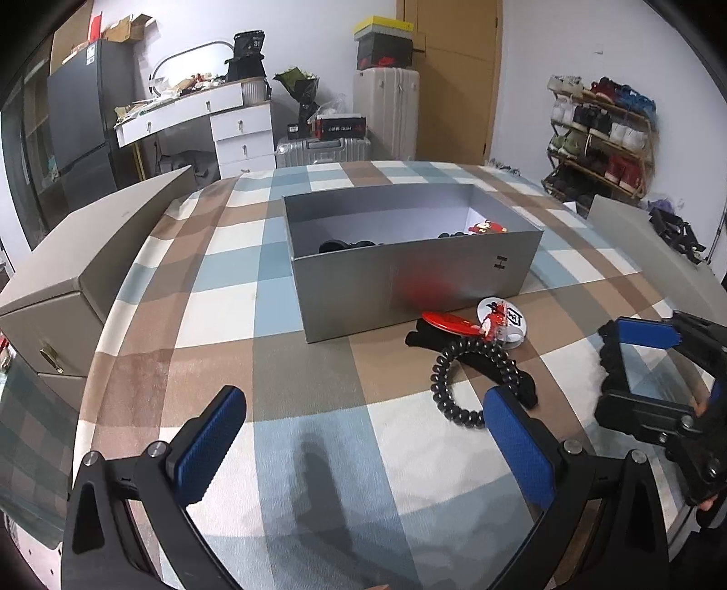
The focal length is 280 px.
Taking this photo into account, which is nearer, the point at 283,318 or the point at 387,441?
the point at 387,441

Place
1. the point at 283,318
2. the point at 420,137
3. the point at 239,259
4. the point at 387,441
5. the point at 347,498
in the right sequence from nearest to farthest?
the point at 347,498
the point at 387,441
the point at 283,318
the point at 239,259
the point at 420,137

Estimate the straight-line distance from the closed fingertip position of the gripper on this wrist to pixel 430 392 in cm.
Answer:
4.6

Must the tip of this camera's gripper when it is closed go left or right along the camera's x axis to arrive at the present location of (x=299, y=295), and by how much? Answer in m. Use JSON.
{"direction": "left", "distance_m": 0.035}

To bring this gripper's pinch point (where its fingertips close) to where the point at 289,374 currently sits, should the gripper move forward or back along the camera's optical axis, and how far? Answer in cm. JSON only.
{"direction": "forward", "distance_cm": 3.1}

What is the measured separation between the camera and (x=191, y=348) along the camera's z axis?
0.556 feet

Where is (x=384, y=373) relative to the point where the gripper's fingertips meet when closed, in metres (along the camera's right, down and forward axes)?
(0.012, 0.003, 0.033)

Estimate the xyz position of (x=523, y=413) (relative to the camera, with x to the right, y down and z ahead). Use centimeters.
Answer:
(5.6, 3.6, 8.3)

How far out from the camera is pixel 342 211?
0.223m

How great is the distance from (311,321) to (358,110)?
6.019 feet

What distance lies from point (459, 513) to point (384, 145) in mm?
1654

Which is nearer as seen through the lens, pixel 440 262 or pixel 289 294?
pixel 440 262

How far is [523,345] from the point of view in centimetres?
17.9

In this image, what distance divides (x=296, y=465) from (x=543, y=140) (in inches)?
87.19

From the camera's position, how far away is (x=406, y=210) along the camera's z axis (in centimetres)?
24.0

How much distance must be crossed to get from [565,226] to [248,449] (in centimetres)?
49.0

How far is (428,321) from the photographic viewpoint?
0.171 metres

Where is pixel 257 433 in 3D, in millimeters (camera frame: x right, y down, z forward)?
(-57, 66, 132)

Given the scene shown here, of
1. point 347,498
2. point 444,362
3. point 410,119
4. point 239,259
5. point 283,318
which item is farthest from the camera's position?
point 410,119

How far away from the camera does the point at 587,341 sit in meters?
0.180

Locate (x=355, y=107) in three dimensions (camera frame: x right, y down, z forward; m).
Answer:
(-0.060, -1.348, 1.506)

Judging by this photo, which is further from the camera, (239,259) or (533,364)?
(239,259)

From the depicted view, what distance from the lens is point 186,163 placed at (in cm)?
135.5

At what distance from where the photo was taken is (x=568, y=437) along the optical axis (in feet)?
0.408

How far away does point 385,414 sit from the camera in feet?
0.471

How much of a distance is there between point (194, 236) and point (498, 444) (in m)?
0.352

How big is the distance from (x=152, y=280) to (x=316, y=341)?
19.7 cm
